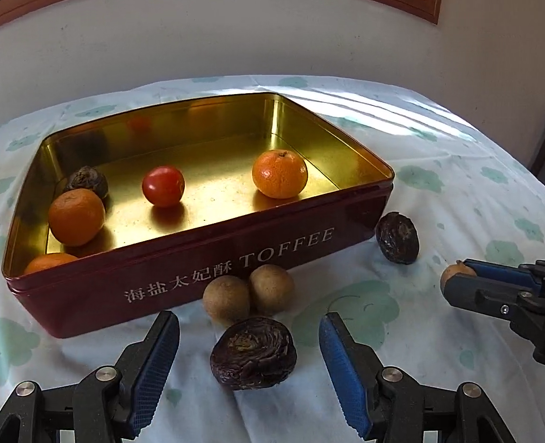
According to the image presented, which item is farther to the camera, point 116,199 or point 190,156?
point 190,156

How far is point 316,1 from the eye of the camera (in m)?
0.536

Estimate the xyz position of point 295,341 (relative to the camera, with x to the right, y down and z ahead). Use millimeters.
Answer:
(12, 60, 139)

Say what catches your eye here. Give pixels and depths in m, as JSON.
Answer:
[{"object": "red toffee tin", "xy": [227, 265], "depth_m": 0.144}, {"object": "dark wrinkled fruit", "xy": [253, 359], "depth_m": 0.106}, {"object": "tomato", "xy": [163, 185], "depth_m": 0.194}]

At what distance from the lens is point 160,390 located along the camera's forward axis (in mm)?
83

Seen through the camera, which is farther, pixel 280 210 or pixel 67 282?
pixel 280 210

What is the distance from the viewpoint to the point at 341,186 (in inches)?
9.46

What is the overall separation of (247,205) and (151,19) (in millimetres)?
527

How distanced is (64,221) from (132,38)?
52.3 cm

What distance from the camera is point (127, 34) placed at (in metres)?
0.459

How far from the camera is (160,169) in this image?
197 mm

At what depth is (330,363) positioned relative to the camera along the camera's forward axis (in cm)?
10.1

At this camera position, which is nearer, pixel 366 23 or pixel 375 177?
pixel 375 177

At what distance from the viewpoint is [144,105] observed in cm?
37.4

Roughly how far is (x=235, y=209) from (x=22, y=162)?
28.2cm

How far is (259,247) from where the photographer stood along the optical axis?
147 mm

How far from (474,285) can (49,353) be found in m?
0.229

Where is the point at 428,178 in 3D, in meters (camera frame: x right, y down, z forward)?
(0.172, -0.049, 0.286)
